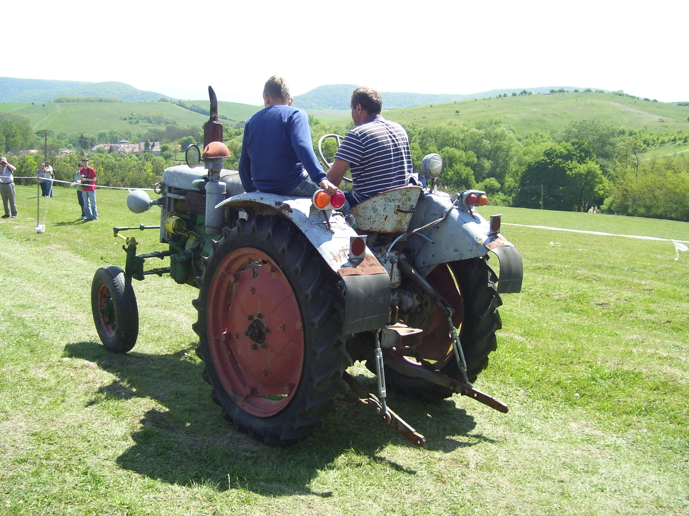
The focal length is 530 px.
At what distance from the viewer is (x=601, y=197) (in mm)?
55594

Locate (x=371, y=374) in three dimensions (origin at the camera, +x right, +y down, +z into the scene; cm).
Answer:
(25, 106, 486)

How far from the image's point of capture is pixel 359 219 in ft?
11.7

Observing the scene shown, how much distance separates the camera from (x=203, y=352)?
12.6 feet

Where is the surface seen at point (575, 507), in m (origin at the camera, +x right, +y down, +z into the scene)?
(1.24, 1.34, 2.86)

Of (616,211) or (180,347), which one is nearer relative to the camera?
(180,347)

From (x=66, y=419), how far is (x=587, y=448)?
136 inches

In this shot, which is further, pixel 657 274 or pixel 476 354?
pixel 657 274

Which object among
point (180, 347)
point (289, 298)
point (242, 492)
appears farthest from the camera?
point (180, 347)

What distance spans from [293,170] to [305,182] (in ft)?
0.39

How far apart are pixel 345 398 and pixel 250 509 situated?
3.04 ft

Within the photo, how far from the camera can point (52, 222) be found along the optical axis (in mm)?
14406

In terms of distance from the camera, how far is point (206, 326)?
383cm

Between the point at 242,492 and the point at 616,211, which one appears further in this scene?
the point at 616,211

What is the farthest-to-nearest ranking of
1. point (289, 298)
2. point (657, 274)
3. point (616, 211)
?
1. point (616, 211)
2. point (657, 274)
3. point (289, 298)

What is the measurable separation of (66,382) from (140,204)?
1.96 m

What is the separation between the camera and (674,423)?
386cm

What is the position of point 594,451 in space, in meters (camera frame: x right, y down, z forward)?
(1.63, 1.27, 3.48)

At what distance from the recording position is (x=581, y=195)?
56438mm

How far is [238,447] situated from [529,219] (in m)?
24.9

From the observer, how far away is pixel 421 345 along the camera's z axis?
4258 mm

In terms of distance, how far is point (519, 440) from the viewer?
11.9ft

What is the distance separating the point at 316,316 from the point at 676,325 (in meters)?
5.49
